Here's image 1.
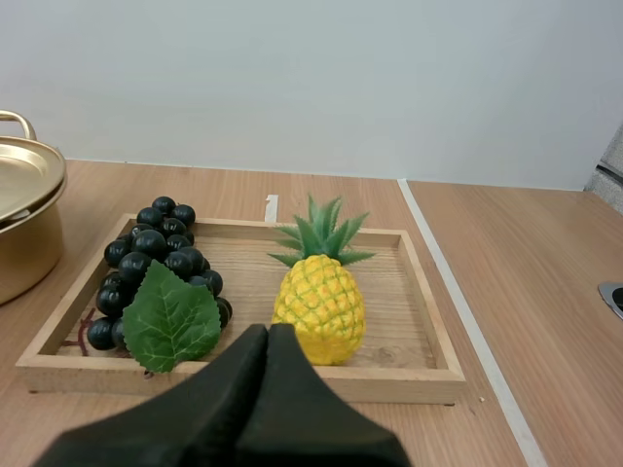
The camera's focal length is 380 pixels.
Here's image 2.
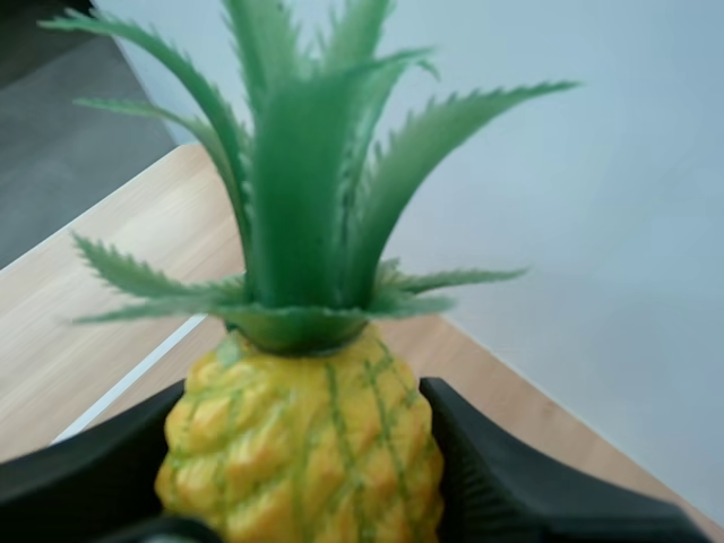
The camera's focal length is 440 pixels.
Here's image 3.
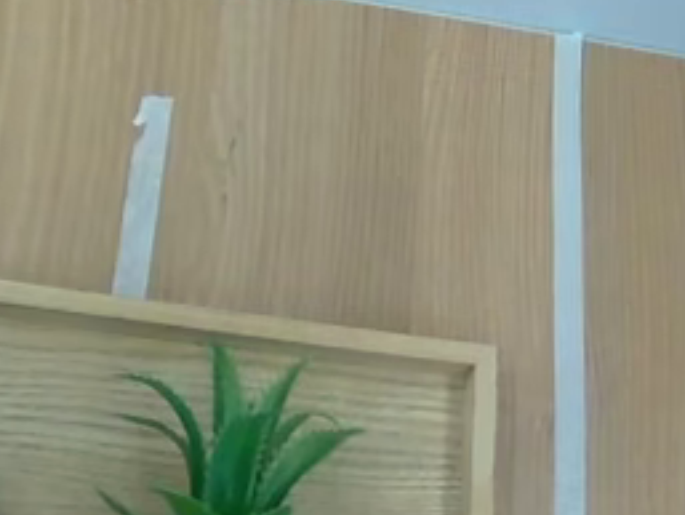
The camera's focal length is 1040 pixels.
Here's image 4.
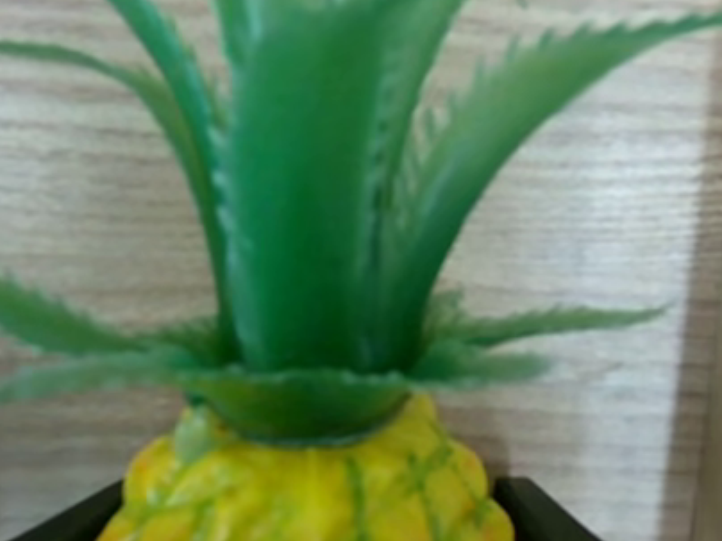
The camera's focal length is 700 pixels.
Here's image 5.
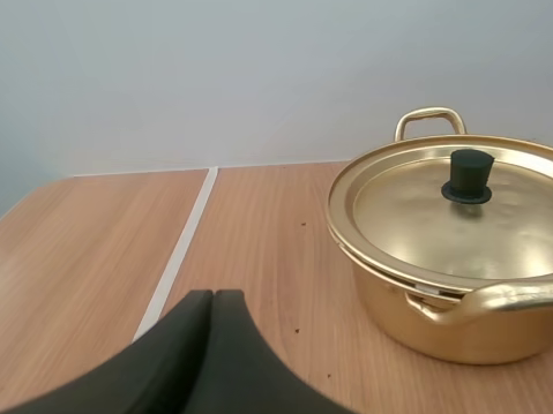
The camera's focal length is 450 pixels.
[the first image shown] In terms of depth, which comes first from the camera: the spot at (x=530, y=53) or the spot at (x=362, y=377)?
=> the spot at (x=362, y=377)
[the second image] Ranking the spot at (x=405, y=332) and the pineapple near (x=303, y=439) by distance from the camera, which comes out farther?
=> the spot at (x=405, y=332)
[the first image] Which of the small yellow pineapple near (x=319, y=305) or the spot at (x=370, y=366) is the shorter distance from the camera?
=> the small yellow pineapple near (x=319, y=305)
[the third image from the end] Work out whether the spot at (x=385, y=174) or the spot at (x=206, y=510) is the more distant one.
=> the spot at (x=385, y=174)
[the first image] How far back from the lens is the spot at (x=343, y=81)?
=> 0.424 m
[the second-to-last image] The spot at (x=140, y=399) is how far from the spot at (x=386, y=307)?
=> 0.054 m
